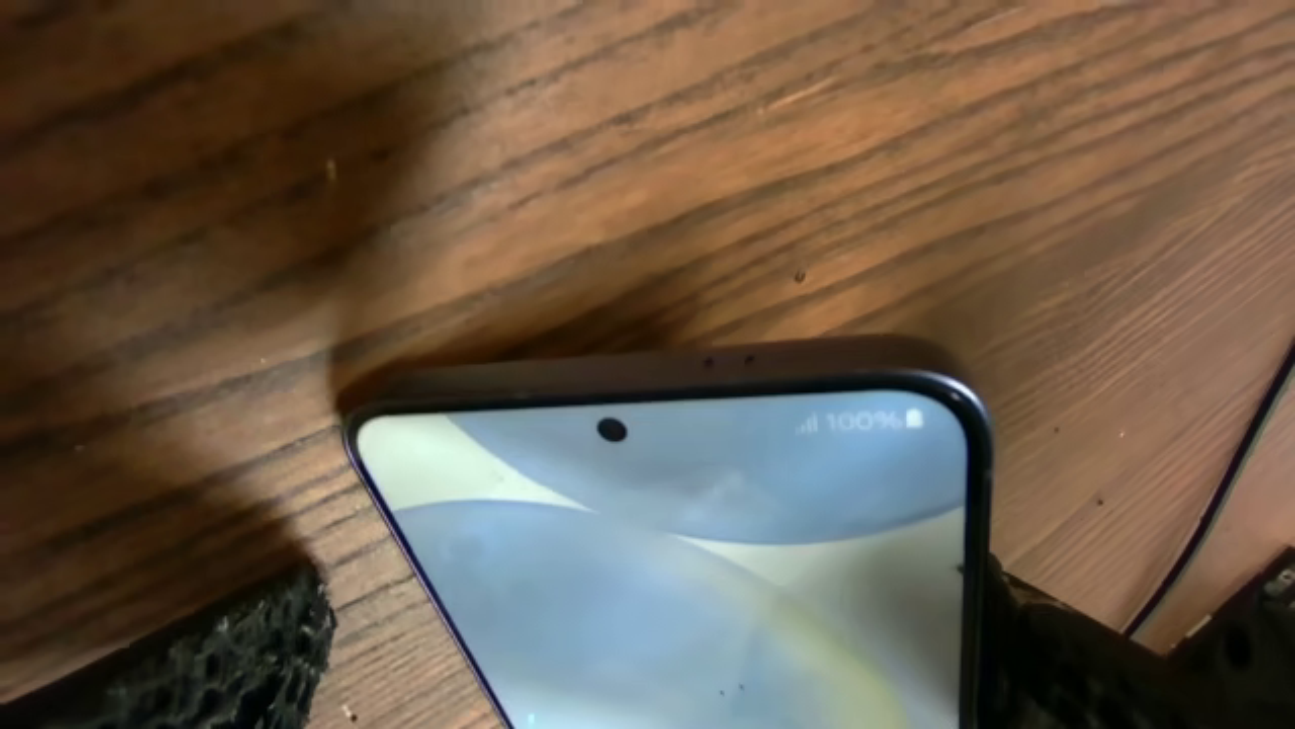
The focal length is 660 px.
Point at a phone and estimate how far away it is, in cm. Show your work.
Pixel: (688, 547)
Edge pixels: (411, 563), (989, 528)
Size in pixels = √((989 - 411)² + (563 - 528)²) = 579 px
Real size ≈ 7.2 cm
Distance = focal length · real size / size in pixels = 660 · 7.2 / 579 = 8.2 cm
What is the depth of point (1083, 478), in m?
0.210
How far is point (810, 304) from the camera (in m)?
0.119
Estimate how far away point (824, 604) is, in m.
0.079
